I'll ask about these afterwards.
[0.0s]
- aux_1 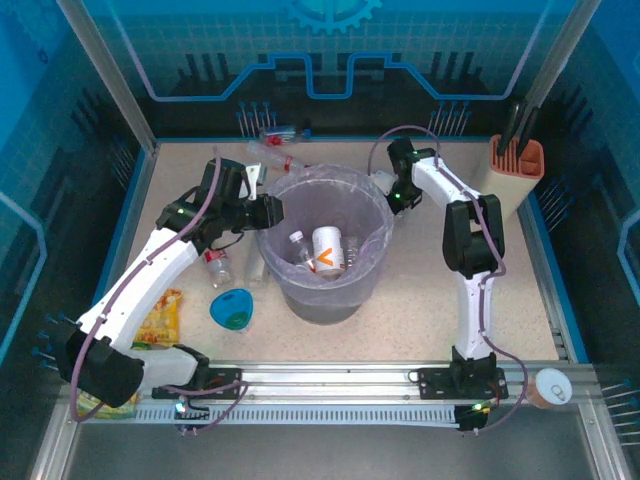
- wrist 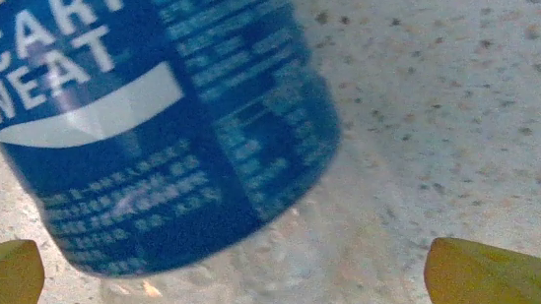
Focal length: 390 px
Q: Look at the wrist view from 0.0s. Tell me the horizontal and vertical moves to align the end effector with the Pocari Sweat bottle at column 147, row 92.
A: left: 1.5 centimeters, then up: 4.7 centimeters
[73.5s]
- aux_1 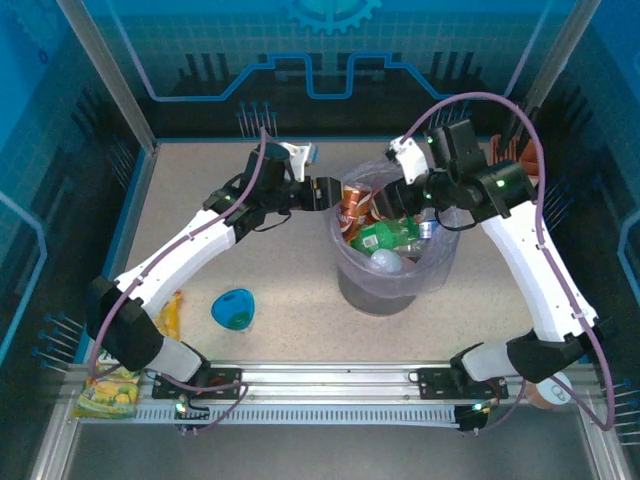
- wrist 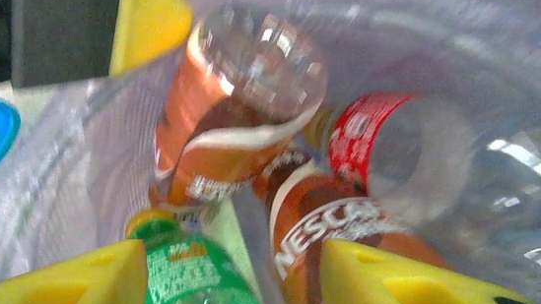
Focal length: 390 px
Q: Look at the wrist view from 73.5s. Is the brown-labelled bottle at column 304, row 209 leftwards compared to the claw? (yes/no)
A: no
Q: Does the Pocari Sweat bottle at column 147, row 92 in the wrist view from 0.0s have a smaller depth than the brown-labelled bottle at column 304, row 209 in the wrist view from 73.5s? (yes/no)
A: yes
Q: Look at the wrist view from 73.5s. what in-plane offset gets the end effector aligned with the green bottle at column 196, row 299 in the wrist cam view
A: left: 1.2 centimeters, then down: 4.7 centimeters
